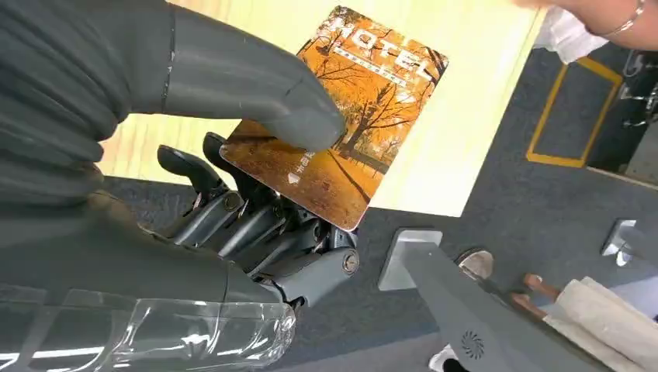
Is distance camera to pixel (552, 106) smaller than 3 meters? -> yes
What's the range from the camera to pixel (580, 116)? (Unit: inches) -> I'd estimate 74.6 inches.
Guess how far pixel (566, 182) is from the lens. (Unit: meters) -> Roughly 2.090 meters from the viewpoint.
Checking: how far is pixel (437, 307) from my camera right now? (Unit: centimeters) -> It's 132.8 centimeters away.
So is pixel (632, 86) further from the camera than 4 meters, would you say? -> no
